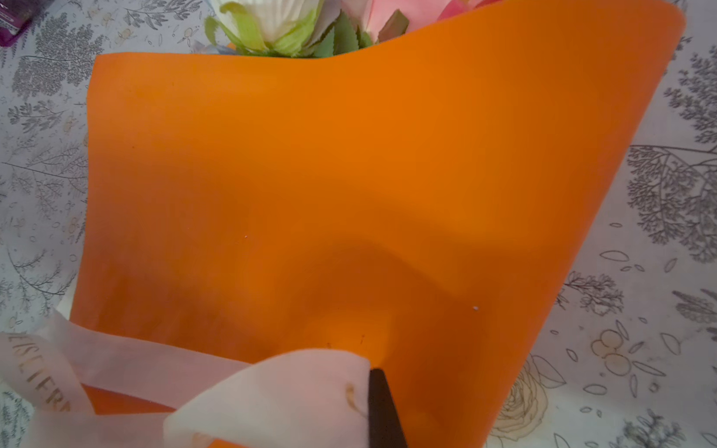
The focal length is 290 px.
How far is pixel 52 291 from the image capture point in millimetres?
264

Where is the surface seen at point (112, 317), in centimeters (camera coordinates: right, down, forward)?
(-14.8, 5.3, 18.3)

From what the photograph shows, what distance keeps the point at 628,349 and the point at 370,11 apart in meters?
0.196

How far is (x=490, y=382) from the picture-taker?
0.334 feet

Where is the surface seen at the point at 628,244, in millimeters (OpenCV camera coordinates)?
(128, 9, 134)

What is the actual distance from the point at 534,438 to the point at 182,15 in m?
0.403

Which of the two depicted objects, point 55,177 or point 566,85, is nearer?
point 566,85

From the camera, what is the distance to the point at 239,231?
158mm

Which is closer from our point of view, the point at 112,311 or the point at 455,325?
the point at 455,325

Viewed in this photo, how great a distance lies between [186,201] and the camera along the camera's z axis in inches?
6.60

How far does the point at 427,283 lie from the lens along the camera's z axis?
112 mm

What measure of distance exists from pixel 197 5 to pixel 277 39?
8.16 inches

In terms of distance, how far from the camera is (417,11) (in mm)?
145

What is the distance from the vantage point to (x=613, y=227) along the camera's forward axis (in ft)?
0.451

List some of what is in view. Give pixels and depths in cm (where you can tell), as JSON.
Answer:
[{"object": "orange paper cone", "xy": [340, 170], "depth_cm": 13.4}, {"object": "pale ribbon", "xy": [273, 401]}]

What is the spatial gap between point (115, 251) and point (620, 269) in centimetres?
27.5

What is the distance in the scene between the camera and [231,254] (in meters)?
0.159

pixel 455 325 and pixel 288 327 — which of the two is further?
pixel 288 327
